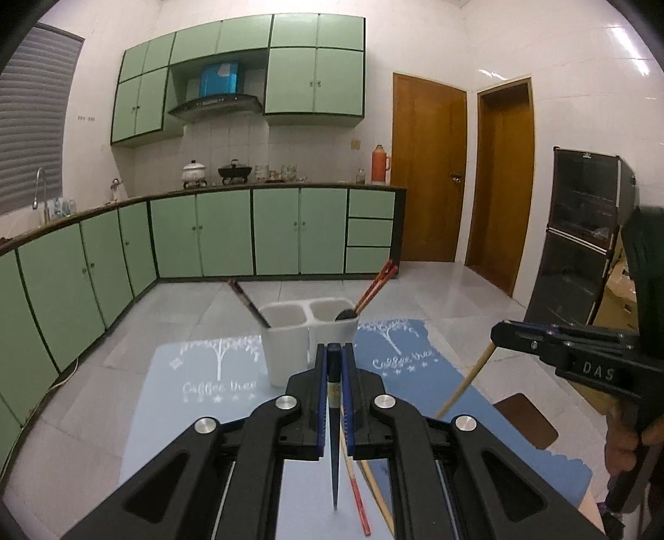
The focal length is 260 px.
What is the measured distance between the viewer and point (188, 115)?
1.747 meters

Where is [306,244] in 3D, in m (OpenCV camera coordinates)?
(-0.197, -0.199, 2.040)

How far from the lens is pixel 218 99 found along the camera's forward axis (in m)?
1.617

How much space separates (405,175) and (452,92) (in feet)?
3.893

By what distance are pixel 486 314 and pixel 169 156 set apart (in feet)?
10.384

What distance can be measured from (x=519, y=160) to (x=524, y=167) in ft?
0.330

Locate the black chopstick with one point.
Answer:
(334, 429)

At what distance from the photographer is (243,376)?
0.406 metres

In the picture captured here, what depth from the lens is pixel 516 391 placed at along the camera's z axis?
933 mm

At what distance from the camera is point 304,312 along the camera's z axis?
39.0 cm

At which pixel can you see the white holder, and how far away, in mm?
(310, 335), 369 mm

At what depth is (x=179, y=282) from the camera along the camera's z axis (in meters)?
2.016

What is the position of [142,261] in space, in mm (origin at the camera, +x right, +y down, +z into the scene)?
(-1522, -91, 1708)

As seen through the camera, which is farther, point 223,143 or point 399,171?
point 399,171

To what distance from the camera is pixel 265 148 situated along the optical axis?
7.282 feet

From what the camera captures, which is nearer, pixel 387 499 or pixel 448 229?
pixel 387 499

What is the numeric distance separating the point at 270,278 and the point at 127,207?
4.312 feet

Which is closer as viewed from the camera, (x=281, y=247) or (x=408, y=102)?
(x=281, y=247)

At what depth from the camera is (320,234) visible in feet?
6.623
